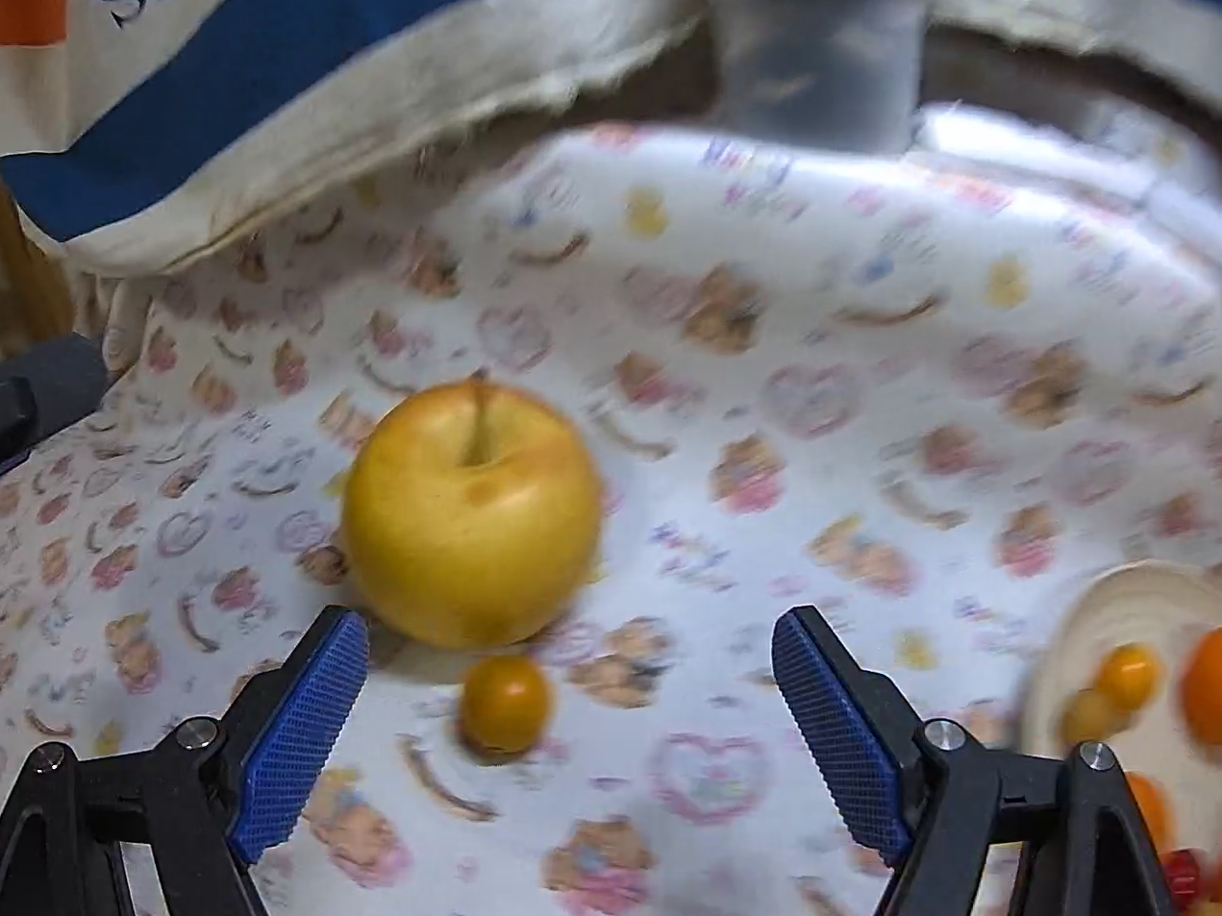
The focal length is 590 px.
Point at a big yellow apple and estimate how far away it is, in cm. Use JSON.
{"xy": [472, 503], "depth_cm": 16.2}
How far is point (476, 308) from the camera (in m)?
0.263
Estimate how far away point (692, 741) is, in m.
0.168
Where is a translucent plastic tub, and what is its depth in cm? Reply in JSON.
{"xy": [803, 86], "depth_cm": 16.4}
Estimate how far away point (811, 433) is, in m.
0.226
